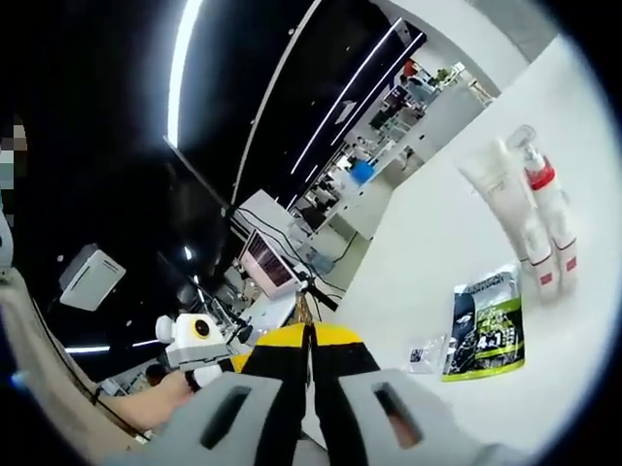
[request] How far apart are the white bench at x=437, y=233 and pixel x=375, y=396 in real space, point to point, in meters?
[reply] 0.495 meters.
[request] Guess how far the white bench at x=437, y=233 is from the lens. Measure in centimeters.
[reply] 43.6 centimeters.
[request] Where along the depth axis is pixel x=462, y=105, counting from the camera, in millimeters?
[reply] 701 millimeters.
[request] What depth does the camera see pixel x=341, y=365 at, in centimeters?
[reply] 6.4 centimeters.
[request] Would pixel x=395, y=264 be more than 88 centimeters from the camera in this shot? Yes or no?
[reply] No.
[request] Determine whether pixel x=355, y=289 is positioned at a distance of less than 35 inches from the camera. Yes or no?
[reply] Yes.
